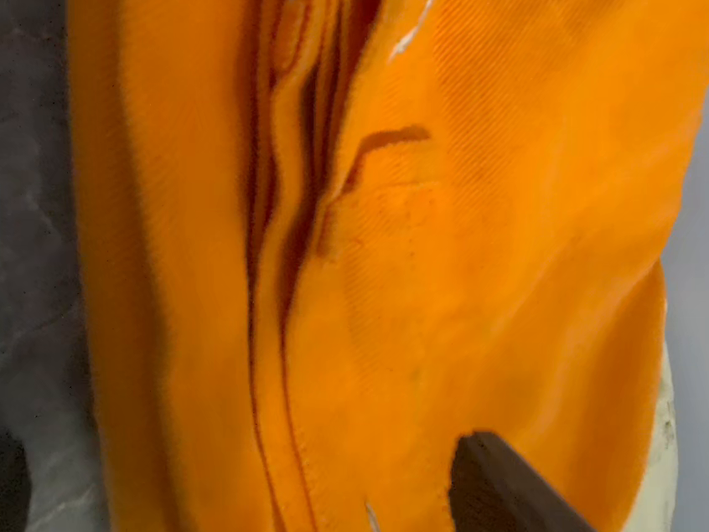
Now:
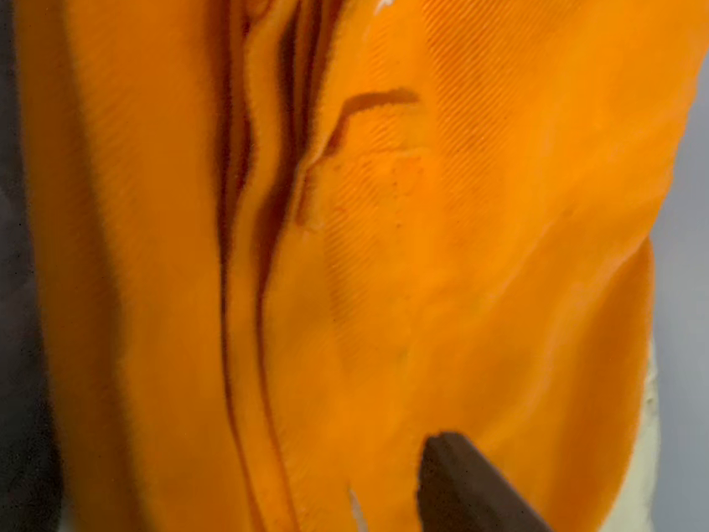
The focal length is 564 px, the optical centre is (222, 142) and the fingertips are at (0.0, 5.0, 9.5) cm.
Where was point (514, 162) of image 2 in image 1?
[522, 191]
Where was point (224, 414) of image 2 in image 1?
[251, 431]
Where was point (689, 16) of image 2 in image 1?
[689, 48]
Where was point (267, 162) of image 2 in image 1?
[291, 200]
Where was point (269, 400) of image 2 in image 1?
[291, 418]
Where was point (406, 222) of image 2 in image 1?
[419, 250]
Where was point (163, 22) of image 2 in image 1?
[200, 78]
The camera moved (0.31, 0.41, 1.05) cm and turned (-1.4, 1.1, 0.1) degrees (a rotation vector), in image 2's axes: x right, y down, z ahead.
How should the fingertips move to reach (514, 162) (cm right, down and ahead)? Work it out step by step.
In image 1: (522, 191)
Lens distortion: small
Corrected for the turn = (522, 191) rotated by (1.4, -1.1, -0.1) degrees = (508, 176)
Parallax in y = 176 - 162 = 14 px
Pixels from centre = 176 - 142 = 34 px
Depth = (focal length * move down - pixels from centre * move ahead) / parallax = (564 * 0.41 - 34 * 1.05) / 14 = (231.24 - 35.7) / 14 = 195.54 / 14 = 14.0 cm
Right of the camera = (x - centre x) * depth / focal length = (514 - 222) * 14.0 / 564 = 7.2 cm
Down from the camera = (y - centre y) * depth / focal length = (162 - 142) * 14.0 / 564 = 0.5 cm
Offset = (right, down, depth) - fingertips = (7.2, 0.5, 14.0) - (0.0, 5.0, 9.5) = (7.2, -4.5, 4.5) cm
Between the fingers? no
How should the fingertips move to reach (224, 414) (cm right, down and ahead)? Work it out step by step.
In image 1: (251, 431)
Lens distortion: small
Corrected for the turn = (251, 431) rotated by (1.4, -1.1, -0.1) degrees = (240, 414)
Parallax in x = 240 - 224 = 16 px
Pixels from centre = 240 - 222 = 18 px
Depth = (focal length * move right - pixels from centre * move ahead) / parallax = (564 * 0.31 - 18 * 1.05) / 16 = (174.84 - 18.9) / 16 = 155.94 / 16 = 9.7 cm
Right of the camera ≈ 0.0 cm
Down from the camera ≈ 4.4 cm
Offset = (right, down, depth) - fingertips = (0.0, 4.4, 9.7) - (0.0, 5.0, 9.5) = (0.0, -0.6, 0.2) cm
Between the fingers? yes
